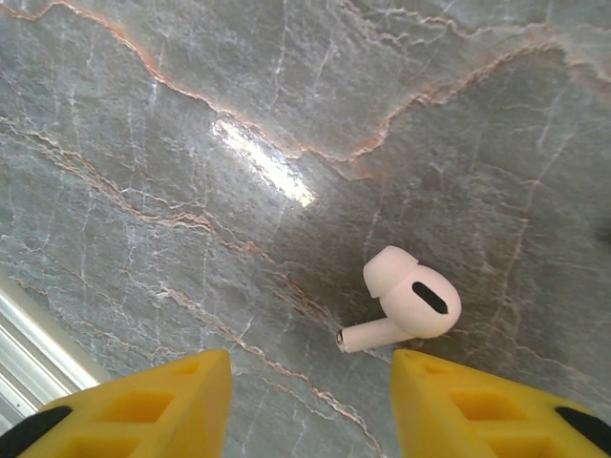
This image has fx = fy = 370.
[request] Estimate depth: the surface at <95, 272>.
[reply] It's 12.9 centimeters away.
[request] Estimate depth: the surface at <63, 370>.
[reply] It's 15.4 centimeters away.
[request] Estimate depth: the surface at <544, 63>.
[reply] It's 6.9 centimeters away.
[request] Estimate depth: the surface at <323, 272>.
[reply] It's 9.8 centimeters away.
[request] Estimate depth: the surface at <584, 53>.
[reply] It's 6.7 centimeters away.
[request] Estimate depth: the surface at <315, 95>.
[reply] It's 8.5 centimeters away.
